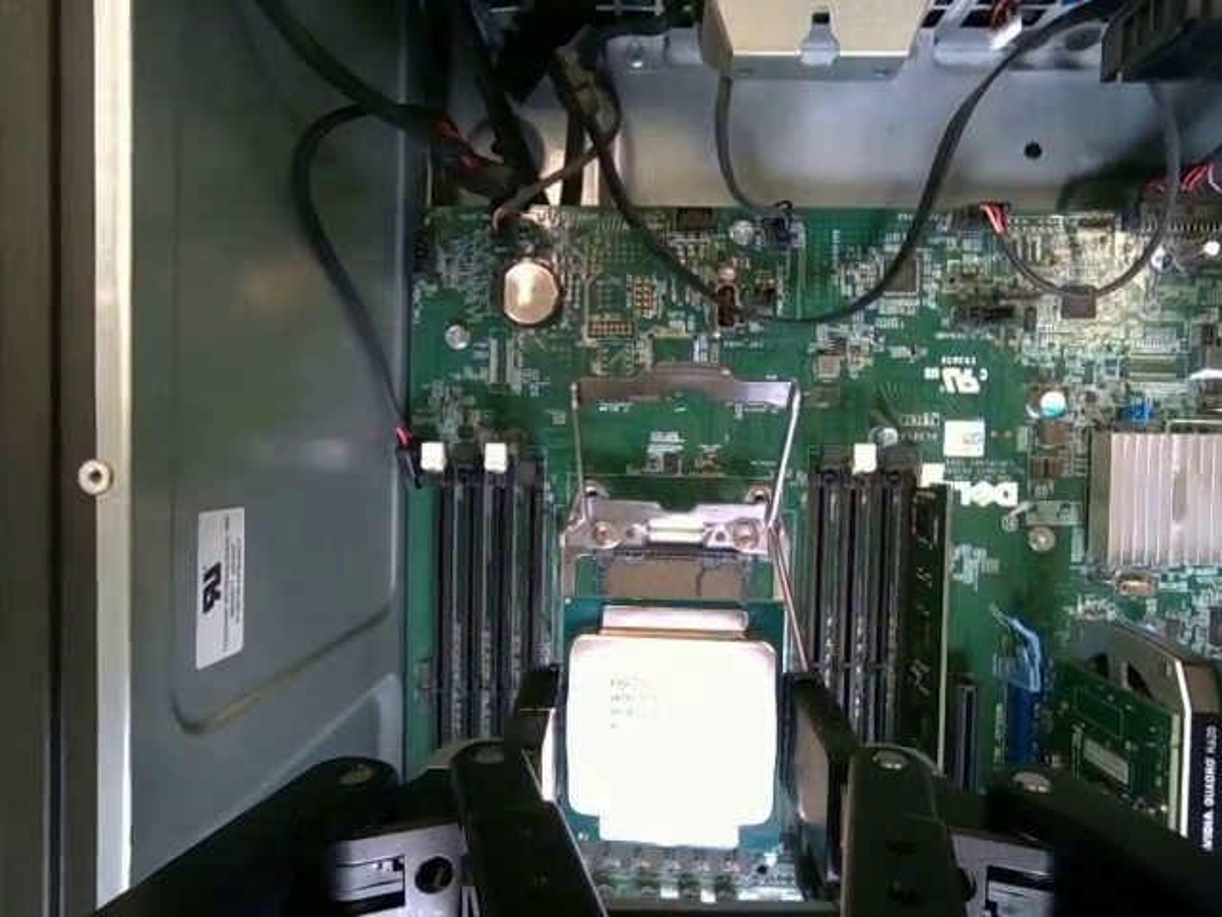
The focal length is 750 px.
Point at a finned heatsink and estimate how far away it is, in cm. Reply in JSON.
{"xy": [1158, 499], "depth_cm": 23.2}
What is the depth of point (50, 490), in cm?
10.4
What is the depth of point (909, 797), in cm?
9.1
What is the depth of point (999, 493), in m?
0.246
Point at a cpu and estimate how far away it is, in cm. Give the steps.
Pixel: (671, 734)
Edge pixels: (666, 844), (674, 638)
Apparent span = √((674 - 666)² + (844 - 638)²) = 206 px
Actual span ≈ 3.8 cm
Depth = focal length × actual span / apparent span = 750 × 3.8 / 206 = 13.8 cm
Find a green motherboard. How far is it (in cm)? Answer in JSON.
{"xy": [900, 344], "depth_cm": 24.6}
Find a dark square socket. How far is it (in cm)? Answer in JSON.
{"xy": [661, 577], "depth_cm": 24.7}
